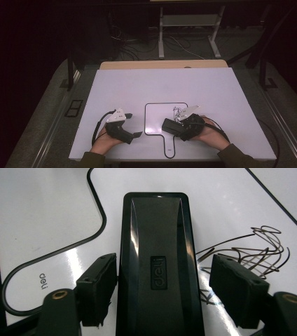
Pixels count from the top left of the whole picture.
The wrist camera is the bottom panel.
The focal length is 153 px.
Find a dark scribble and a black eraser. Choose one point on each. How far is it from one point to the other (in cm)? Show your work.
Dark scribble: at (255, 248), depth ≈ 13.2 cm
Black eraser: at (159, 238), depth ≈ 10.2 cm
Difference across the image ≈ 8.7 cm
Depth difference = 13.2 − 10.2 = 3.0 cm
Total distance = √(difference across the image² + depth difference²) = √(8.7² + 3.0²) = 9.2 cm
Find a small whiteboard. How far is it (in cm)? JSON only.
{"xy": [225, 206], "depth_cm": 14.7}
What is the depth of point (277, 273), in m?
0.12
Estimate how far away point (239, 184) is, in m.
0.16
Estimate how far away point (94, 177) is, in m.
0.16
